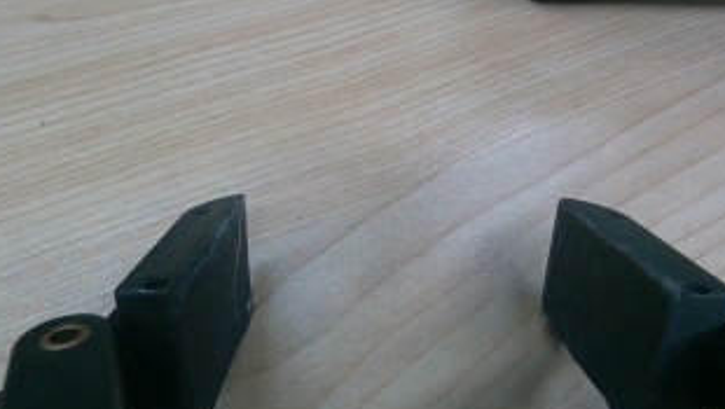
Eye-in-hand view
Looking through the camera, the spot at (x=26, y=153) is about 123 mm away.
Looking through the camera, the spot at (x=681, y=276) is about 62 mm away.
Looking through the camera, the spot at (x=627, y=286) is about 68 mm away.
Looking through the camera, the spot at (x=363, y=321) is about 104 mm away.
